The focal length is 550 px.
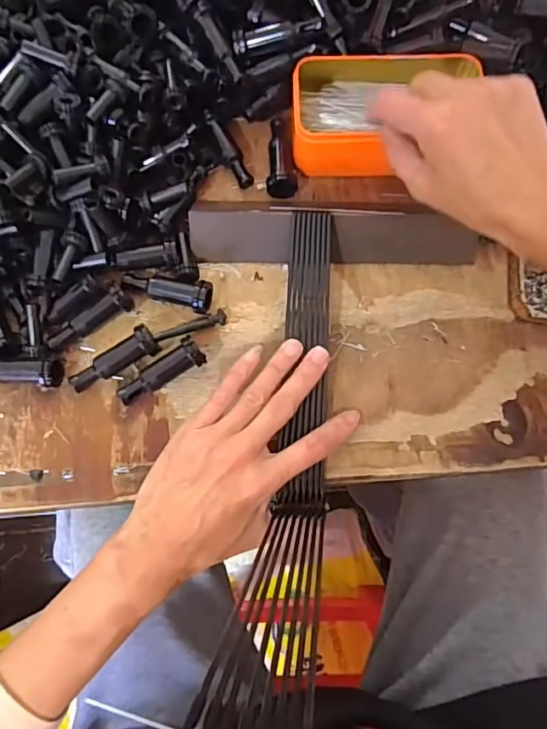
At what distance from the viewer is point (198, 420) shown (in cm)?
35.9

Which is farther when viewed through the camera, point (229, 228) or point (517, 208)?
point (229, 228)

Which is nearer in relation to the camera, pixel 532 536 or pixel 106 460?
pixel 106 460

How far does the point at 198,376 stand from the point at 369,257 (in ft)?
0.53

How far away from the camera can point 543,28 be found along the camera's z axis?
0.44m

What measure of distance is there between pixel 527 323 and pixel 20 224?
37.7 centimetres

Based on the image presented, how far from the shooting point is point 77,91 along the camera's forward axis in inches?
15.21

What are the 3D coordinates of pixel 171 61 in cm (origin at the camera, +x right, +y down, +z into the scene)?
(-7.8, -23.2, 41.8)

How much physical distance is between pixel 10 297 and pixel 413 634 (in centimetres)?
42.8

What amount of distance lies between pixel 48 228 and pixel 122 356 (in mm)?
105

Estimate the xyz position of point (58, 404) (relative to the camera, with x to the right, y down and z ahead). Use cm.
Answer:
(-15.6, 2.9, 39.4)

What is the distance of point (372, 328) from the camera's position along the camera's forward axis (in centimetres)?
41.3

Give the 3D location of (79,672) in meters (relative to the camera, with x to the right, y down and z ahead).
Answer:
(-0.116, 0.184, 0.326)

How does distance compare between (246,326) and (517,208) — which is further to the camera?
(246,326)

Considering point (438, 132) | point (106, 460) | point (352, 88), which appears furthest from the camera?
point (352, 88)

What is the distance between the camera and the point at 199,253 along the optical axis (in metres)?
0.42

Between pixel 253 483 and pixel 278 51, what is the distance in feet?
1.05

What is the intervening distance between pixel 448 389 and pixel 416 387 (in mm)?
24

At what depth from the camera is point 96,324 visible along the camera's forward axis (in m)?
0.40

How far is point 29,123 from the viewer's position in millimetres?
383

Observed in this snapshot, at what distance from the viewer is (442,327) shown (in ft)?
1.36

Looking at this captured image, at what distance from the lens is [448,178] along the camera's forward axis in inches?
13.43

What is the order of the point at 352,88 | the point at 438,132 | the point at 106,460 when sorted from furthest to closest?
the point at 352,88, the point at 106,460, the point at 438,132
